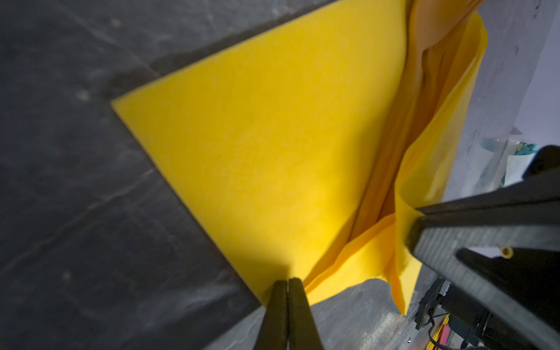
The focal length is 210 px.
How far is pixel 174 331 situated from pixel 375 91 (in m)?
0.122

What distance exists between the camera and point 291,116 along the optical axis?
75 mm

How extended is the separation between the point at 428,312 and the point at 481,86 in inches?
14.35

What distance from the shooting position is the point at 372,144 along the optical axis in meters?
0.106

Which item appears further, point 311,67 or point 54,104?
point 311,67

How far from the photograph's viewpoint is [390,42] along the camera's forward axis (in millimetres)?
93

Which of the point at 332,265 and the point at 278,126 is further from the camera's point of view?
the point at 332,265

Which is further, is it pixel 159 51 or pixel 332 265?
pixel 332 265

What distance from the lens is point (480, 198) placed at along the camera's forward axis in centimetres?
7.9

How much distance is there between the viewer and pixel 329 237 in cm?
10.5

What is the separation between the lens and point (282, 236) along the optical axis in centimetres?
8.7

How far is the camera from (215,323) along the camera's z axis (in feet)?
0.271

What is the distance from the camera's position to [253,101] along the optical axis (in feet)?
0.213

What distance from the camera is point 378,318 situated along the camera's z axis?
0.217m

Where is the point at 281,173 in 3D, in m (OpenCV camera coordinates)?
(0.001, -0.001, 0.079)

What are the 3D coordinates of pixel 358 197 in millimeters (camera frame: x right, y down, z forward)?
(42, 11, 111)

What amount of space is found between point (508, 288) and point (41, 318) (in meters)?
0.148

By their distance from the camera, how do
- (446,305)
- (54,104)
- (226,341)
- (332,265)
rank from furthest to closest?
(446,305) > (332,265) > (226,341) > (54,104)

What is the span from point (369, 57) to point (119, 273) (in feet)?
0.371

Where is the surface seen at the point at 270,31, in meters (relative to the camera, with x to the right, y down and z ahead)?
(-0.003, -0.040, 0.062)

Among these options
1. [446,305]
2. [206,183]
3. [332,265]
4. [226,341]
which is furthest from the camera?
[446,305]

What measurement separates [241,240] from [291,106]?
4.9cm
